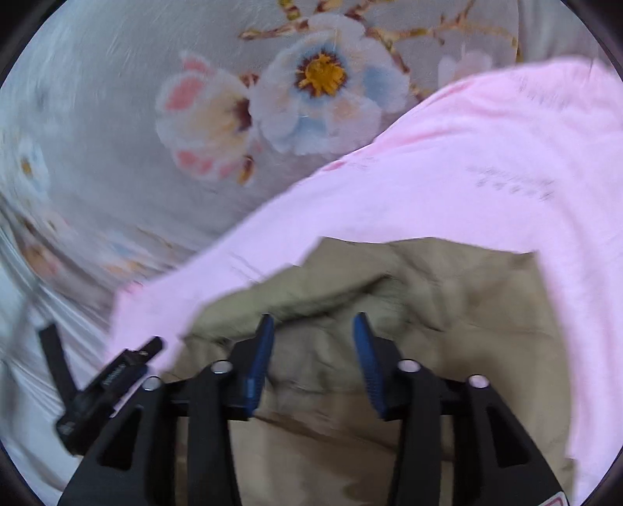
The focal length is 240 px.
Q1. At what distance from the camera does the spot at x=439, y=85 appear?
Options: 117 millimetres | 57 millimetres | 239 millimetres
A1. 239 millimetres

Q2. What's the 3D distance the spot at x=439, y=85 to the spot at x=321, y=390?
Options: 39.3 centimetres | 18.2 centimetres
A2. 39.3 centimetres

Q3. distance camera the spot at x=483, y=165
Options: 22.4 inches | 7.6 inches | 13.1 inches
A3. 7.6 inches

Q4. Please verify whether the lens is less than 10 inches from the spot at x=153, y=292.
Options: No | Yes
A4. No

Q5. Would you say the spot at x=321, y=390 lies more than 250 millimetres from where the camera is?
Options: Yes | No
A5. No

